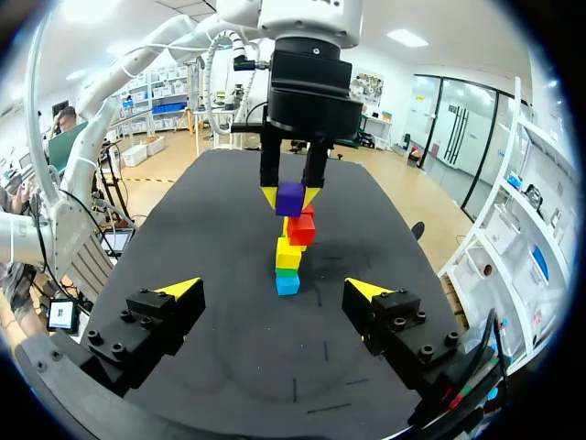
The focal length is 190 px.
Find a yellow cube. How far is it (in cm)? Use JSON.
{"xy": [287, 254], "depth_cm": 24.3}
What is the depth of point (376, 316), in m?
0.069
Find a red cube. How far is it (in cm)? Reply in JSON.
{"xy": [299, 228], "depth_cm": 23.7}
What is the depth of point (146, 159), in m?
2.480
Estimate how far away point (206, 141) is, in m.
3.094
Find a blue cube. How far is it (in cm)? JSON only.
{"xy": [287, 284], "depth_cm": 27.0}
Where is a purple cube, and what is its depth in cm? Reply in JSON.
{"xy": [291, 192], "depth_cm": 22.1}
